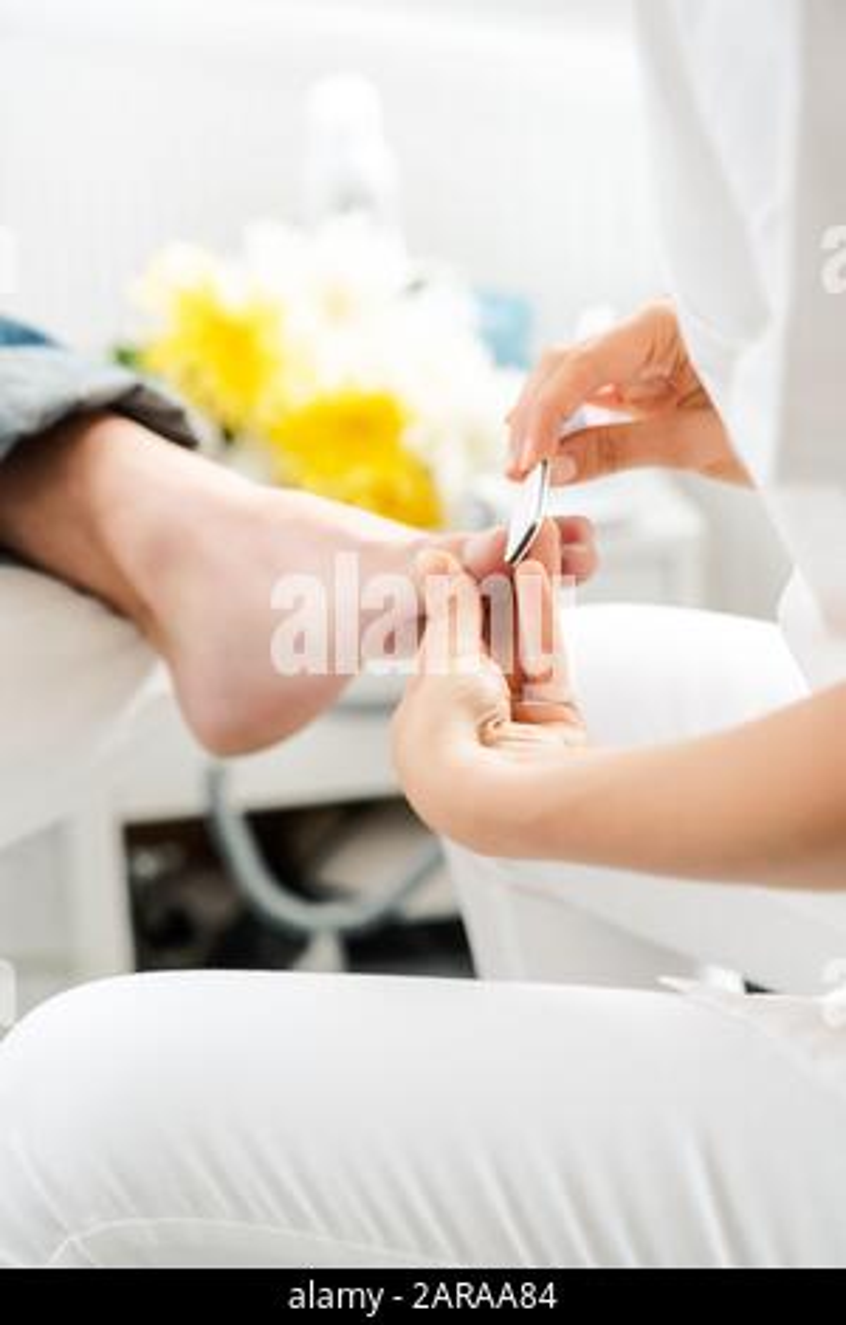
Looking at this picture, how long is the yellow flower at <356, 455>?
Estimated 0.14 m.
Along the viewing direction, how far away is the yellow flower at <356, 455>?
Estimated at 2.04 m.
Of the two, the flower bouquet at <331, 365> and the metal nail file at <528, 514>, which is closest to the camera?
The metal nail file.
